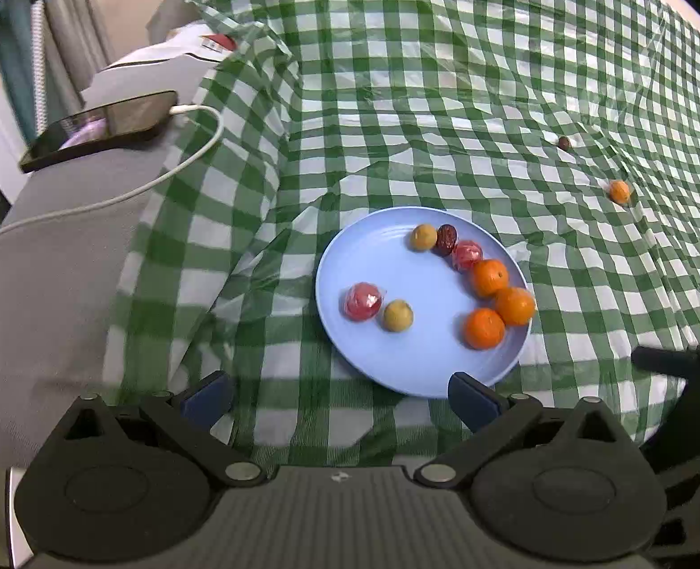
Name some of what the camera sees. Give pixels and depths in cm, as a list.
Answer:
- dark date-like fruit [563, 142]: 45.4 cm
- wrapped red fruit [467, 255]: 30.5 cm
- small yellow-green fruit [423, 237]: 32.3 cm
- dark date [446, 239]: 32.2 cm
- blue plate [424, 371]: 26.3 cm
- wrapped orange [514, 305]: 25.9 cm

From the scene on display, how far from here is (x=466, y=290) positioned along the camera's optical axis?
0.30 metres

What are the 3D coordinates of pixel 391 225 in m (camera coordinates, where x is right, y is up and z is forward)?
(0.043, 0.061, 0.338)

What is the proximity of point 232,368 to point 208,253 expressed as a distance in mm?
100

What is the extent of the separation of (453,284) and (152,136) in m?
0.30

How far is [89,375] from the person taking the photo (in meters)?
0.12

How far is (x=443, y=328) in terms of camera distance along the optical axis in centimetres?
28.6

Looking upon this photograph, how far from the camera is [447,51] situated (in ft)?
1.55

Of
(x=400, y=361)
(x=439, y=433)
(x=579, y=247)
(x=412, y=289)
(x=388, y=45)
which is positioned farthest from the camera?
(x=388, y=45)

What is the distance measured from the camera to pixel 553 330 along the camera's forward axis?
0.937ft

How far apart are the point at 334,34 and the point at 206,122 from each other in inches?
13.42

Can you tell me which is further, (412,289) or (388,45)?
(388,45)

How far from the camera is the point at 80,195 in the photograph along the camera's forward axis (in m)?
0.17

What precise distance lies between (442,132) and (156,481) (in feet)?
1.75

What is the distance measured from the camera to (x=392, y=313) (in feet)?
0.90

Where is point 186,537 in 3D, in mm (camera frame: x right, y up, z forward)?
(-26, -40, 36)

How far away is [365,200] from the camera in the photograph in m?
0.38

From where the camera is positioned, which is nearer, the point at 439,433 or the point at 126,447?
the point at 126,447
